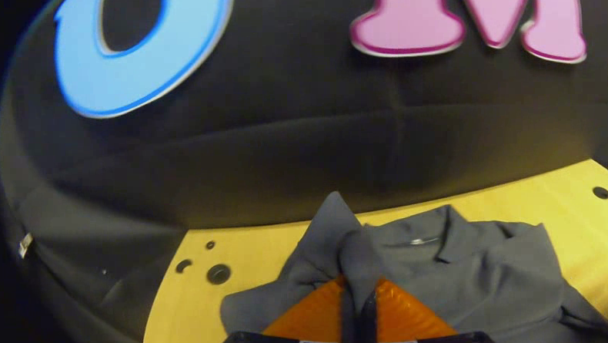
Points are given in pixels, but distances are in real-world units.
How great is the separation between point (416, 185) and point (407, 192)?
0.85 inches

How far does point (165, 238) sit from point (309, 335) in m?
0.526

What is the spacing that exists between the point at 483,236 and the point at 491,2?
384 mm

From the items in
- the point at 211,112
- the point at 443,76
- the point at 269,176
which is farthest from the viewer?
the point at 269,176

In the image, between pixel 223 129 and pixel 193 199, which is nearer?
pixel 223 129

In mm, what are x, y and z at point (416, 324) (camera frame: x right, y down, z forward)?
(42, 74, 77)

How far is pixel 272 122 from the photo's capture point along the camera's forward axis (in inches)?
10.70

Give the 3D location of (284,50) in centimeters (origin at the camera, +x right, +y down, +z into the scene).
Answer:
(-2.5, -12.9, 21.0)

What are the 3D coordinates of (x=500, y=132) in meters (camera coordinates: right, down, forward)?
(0.277, -0.066, 0.265)

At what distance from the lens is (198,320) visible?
31.4 cm

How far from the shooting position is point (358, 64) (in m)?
0.216

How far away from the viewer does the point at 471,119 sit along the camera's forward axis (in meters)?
0.255

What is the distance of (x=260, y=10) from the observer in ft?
0.593

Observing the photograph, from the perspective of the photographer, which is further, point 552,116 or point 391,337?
point 552,116

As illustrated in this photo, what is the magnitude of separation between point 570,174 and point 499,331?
1.633 ft

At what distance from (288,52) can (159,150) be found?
22.3 cm

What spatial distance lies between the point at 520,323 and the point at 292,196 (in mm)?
387

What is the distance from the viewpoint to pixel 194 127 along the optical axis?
0.275 m

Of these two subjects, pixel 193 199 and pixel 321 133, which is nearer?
pixel 321 133

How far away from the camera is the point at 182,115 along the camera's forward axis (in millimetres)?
262

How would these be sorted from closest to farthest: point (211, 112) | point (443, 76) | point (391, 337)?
point (391, 337) → point (443, 76) → point (211, 112)

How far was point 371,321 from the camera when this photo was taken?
0.277 ft

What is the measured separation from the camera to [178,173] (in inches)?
13.01
